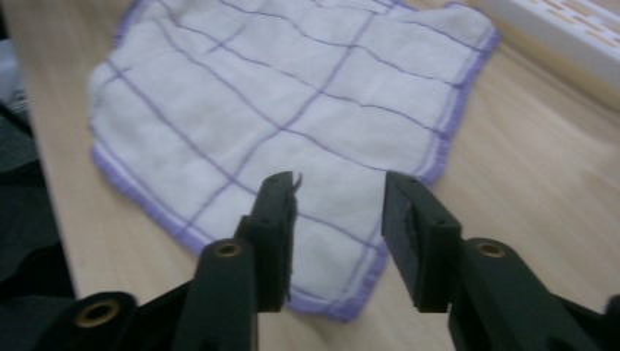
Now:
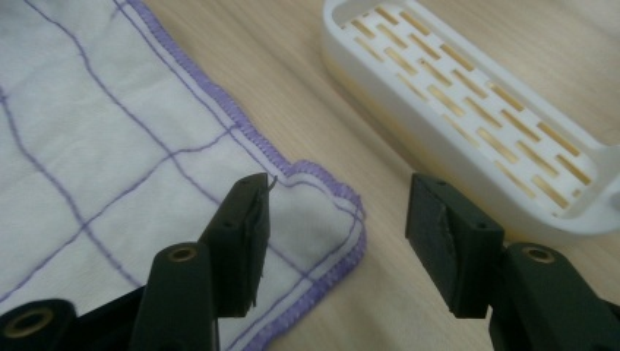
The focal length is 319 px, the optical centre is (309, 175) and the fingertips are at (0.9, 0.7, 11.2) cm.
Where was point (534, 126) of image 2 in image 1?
out of view
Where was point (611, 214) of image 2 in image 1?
out of view
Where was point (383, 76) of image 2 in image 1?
[536, 11]
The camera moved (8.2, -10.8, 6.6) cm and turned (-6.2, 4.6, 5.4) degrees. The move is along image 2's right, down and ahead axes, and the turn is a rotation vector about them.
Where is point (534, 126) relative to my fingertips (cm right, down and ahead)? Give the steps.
In image 1: out of view, so can't triangulate
Depth by eye: about 15.2 cm
Right of the camera = (x - centre x) * depth / focal length = (534 - 309) * 15.2 / 319 = 10.7 cm
Down from the camera = (y - centre y) * depth / focal length = (126 - 175) * 15.2 / 319 = -2.3 cm
From the fingertips = (right, down, depth) - fingertips = (10.7, -2.3, 15.2) - (0.9, 0.7, 11.2) = (9.8, -3.0, 4.0) cm
Between the fingers? no
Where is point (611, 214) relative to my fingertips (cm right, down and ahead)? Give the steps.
In image 1: out of view, so can't triangulate
Depth by eye: about 12.0 cm
Right of the camera = (x - centre x) * depth / focal length = (611 - 309) * 12.0 / 319 = 11.4 cm
Down from the camera = (y - centre y) * depth / focal length = (214 - 175) * 12.0 / 319 = 1.5 cm
From the fingertips = (right, down, depth) - fingertips = (11.4, 1.5, 12.0) - (0.9, 0.7, 11.2) = (10.5, 0.8, 0.8) cm
Between the fingers? no
